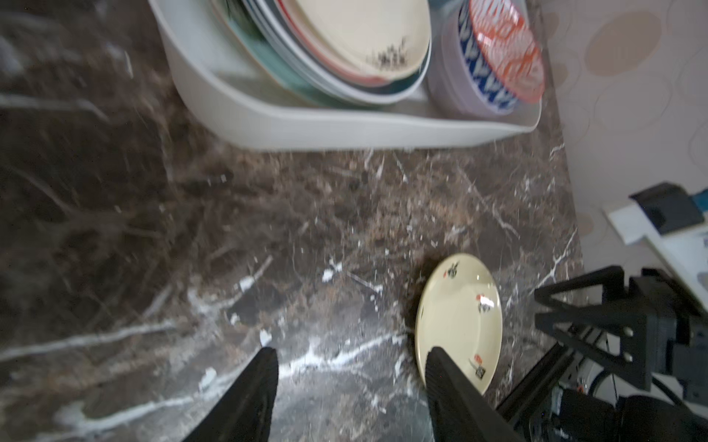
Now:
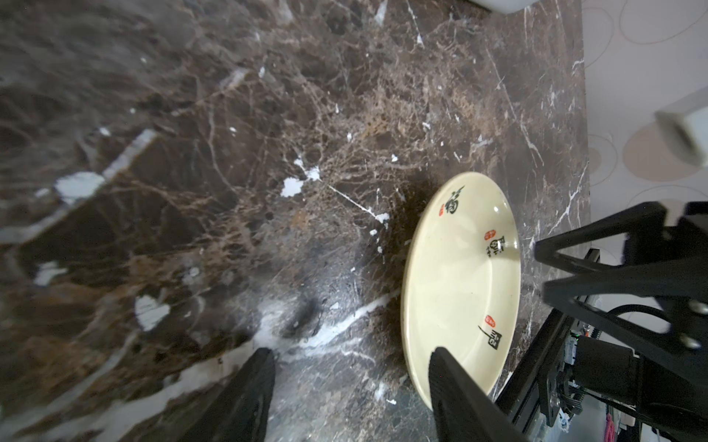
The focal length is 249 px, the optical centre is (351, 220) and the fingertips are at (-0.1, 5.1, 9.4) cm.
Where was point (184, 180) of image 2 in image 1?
[281, 276]
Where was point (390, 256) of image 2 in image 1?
[383, 312]
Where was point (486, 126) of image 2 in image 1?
[459, 219]
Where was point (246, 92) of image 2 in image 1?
[309, 231]
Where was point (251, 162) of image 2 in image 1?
[309, 265]
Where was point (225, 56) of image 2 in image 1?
[301, 217]
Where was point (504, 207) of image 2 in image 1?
[486, 275]
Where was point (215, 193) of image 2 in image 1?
[293, 281]
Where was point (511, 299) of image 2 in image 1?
[495, 345]
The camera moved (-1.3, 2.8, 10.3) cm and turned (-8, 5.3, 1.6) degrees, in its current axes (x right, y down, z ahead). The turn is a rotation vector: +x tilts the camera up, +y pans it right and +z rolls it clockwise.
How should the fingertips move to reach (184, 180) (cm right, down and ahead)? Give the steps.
In image 1: (281, 276)
Lens distortion: small
Corrected for the turn = (281, 276) rotated by (8, -5.3, -1.6) degrees = (258, 244)
Parallax in x = 258 - 184 = 74 px
Pixels from centre = 258 - 351 = -93 px
Depth = (focal length * move right - pixels from centre * move ahead) / parallax = (249 * (-1.3) - (-93) * 10.3) / 74 = (-323.7 - (-957.9)) / 74 = 634.2 / 74 = 8.6 cm
Right of the camera = (x - centre x) * depth / focal length = (184 - 351) * 8.6 / 249 = -5.8 cm
Down from the camera = (y - centre y) * depth / focal length = (180 - 220) * 8.6 / 249 = -1.4 cm
Offset = (right, down, depth) - fingertips = (-5.8, -1.4, 8.6) - (-0.1, 5.1, 9.4) = (-5.7, -6.5, -0.8) cm
Between the fingers? no
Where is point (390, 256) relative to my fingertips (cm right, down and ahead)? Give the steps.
In image 1: (383, 312)
Lens distortion: small
Corrected for the turn = (383, 312) rotated by (8, -5.3, -1.6) degrees = (361, 273)
Parallax in x = 361 - 390 = -29 px
Pixels from centre = 361 - 351 = 10 px
Depth = (focal length * move right - pixels from centre * move ahead) / parallax = (249 * (-1.3) - 10 * 10.3) / (-29) = (-323.7 - 103) / (-29) = -426.7 / (-29) = 14.7 cm
Right of the camera = (x - centre x) * depth / focal length = (390 - 351) * 14.7 / 249 = 2.3 cm
Down from the camera = (y - centre y) * depth / focal length = (256 - 220) * 14.7 / 249 = 2.1 cm
Offset = (right, down, depth) - fingertips = (2.3, 2.1, 14.7) - (-0.1, 5.1, 9.4) = (2.4, -3.0, 5.3) cm
Between the fingers? no
